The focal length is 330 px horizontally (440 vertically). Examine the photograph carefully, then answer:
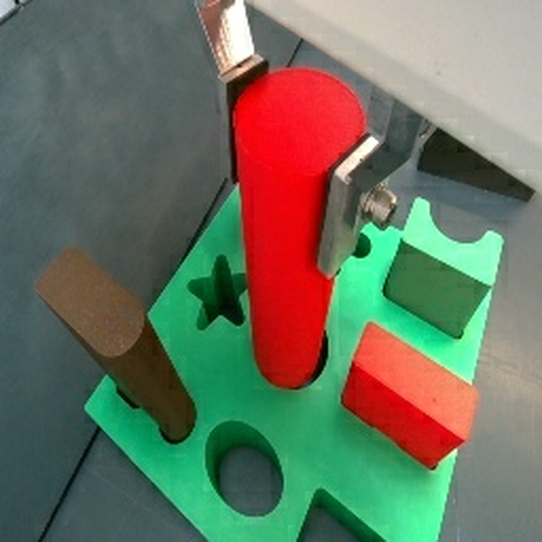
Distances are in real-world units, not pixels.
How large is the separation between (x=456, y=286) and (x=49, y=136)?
1.079ft

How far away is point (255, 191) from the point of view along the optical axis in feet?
0.412

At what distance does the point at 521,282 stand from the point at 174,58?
40.0cm

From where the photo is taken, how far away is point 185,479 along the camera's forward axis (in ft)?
0.700

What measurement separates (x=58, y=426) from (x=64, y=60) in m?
0.236

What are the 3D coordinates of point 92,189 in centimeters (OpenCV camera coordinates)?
(-15.5, -5.7, 29.6)

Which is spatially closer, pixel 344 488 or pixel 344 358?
pixel 344 488

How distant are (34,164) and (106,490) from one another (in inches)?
8.13

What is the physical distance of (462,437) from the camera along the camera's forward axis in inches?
6.54

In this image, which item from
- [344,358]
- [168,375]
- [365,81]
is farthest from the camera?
[365,81]

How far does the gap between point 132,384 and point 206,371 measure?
8.7 centimetres

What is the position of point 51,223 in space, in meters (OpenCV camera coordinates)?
(-0.176, -0.031, 0.272)

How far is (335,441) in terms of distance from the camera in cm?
21.8

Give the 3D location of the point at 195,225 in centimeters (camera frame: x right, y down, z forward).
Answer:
(-7.5, -3.9, 36.4)

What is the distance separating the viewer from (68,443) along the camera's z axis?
26.3 centimetres

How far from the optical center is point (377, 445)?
215 mm

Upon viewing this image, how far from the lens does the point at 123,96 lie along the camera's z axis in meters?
0.325

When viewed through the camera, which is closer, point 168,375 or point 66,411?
point 168,375

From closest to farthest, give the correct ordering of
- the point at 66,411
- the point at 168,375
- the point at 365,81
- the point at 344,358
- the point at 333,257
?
the point at 333,257 → the point at 168,375 → the point at 344,358 → the point at 66,411 → the point at 365,81

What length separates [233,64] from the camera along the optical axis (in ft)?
0.433

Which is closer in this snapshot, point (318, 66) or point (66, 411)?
point (66, 411)

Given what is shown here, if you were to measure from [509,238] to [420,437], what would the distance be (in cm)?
24.5

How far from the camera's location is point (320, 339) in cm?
20.9
